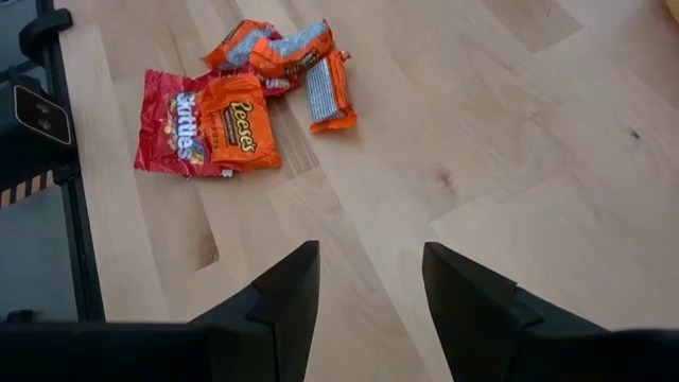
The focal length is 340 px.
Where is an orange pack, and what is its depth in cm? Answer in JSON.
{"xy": [234, 113], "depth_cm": 26.0}
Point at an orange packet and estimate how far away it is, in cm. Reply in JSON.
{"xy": [333, 113], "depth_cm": 25.2}
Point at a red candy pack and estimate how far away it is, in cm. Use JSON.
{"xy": [173, 150], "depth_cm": 25.6}
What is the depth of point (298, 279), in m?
0.075
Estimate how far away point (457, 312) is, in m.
0.081
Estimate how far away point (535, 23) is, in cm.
27.3
